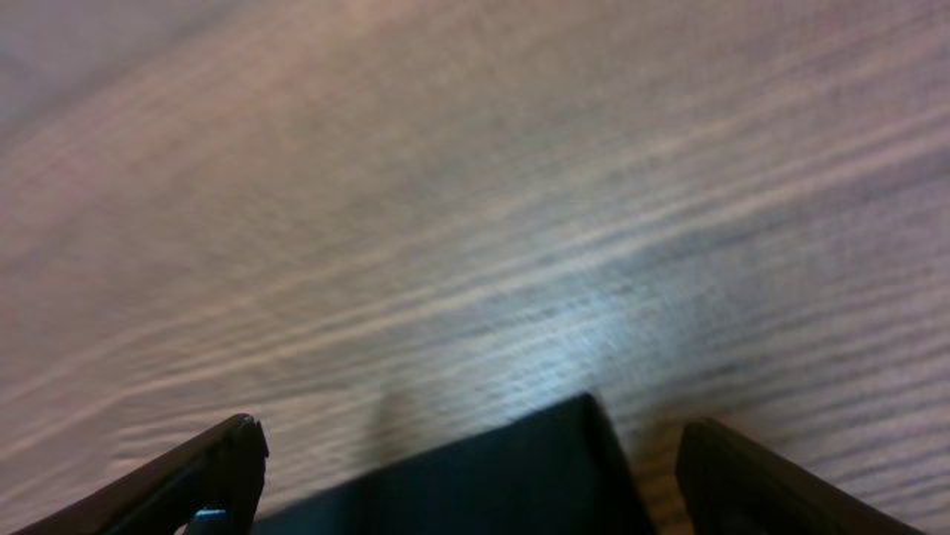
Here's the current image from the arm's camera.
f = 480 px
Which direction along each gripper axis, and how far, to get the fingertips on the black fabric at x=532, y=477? right by 16mm / down by 29mm / forward by 17mm
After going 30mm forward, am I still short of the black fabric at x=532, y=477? no
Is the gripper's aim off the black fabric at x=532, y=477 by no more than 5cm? yes
